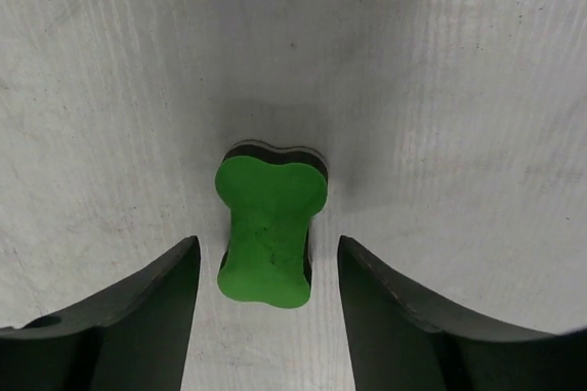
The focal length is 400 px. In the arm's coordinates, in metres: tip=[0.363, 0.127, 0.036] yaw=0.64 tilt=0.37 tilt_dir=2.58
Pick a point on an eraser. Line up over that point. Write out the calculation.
Eraser: at (268, 247)
Going straight down, the gripper lands at: (268, 242)
Gap right in the picture ≈ 0.000 m
Gap up in the picture ≈ -0.002 m
Picture right, in the arm's axes = (cos(yaw), sin(yaw)) = (cos(0.64), sin(0.64)) = (0.802, 0.597)
Picture up, in the arm's axes = (-sin(yaw), cos(yaw)) = (-0.597, 0.802)
Move = gap right × picture right + gap up × picture up = 0.000 × (0.802, 0.597) + (-0.002) × (-0.597, 0.802) = (0.001, -0.002) m
New position = tip + move = (0.363, 0.127) + (0.001, -0.002) = (0.364, 0.125) m
Distance to move = √(0.001² + (-0.002)²) = 0.002 m
Lined up already (within 0.02 m)? 0.002 < 0.02, so yes
